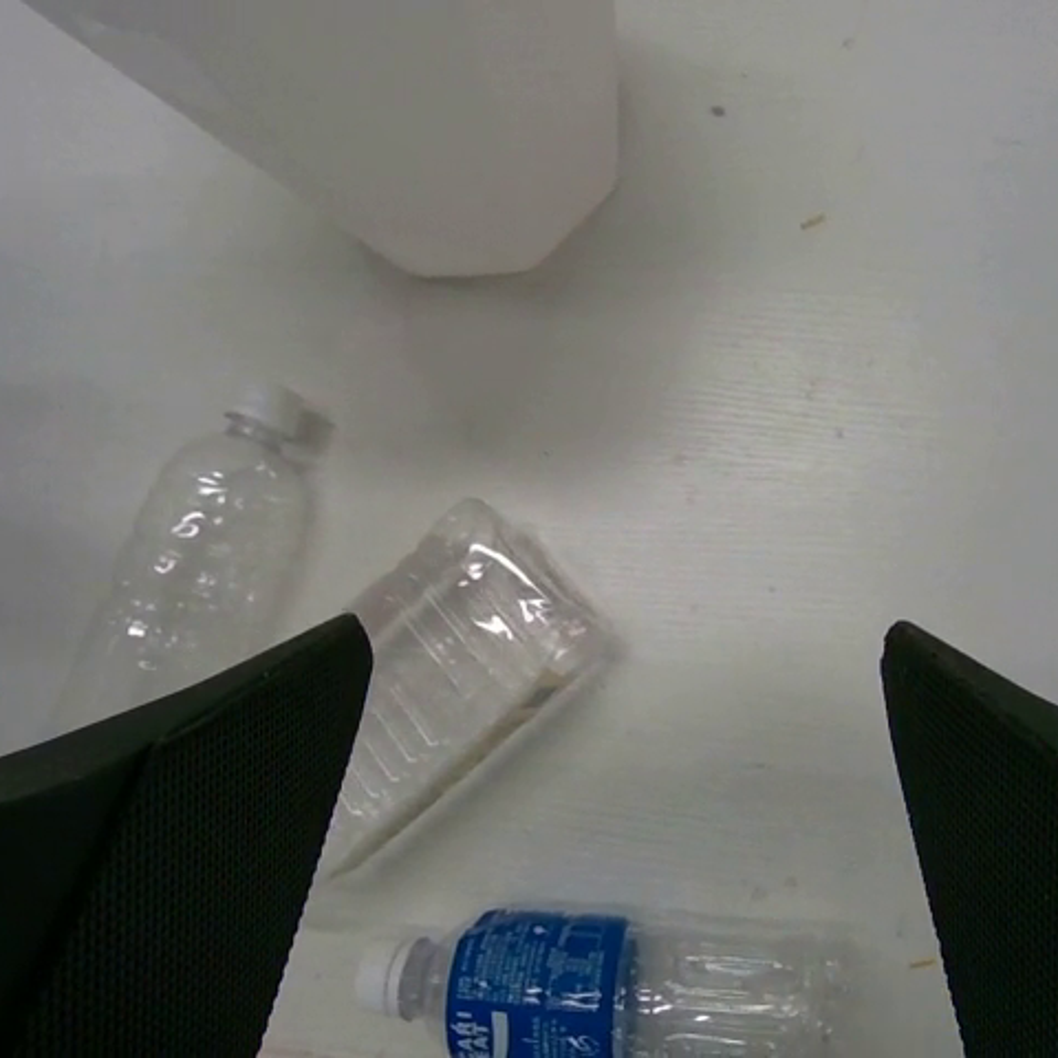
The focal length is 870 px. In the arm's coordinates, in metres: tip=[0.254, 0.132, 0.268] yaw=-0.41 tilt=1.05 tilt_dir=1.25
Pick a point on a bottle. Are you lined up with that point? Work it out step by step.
Bottle: pixel (206, 563)
Where the gripper would land if lowered straight down: (728, 661)
Offset right in the picture ≈ -0.247 m
Offset up in the picture ≈ 0.044 m
Picture right, in the arm's axes = (cos(yaw), sin(yaw)) = (cos(-0.41), sin(-0.41)) = (0.917, -0.399)
Picture up, in the arm's axes = (-sin(yaw), cos(yaw)) = (0.399, 0.917)
Move = offset right × picture right + offset up × picture up = -0.247 × (0.917, -0.399) + 0.044 × (0.399, 0.917) = (-0.209, 0.139) m
Goal = tip + move = (0.254, 0.132) + (-0.209, 0.139) = (0.045, 0.271) m
Length of the move = √((-0.209)² + 0.139²) = 0.251 m
Lined up (within 0.02 m)? 0.251 ≥ 0.02, so no
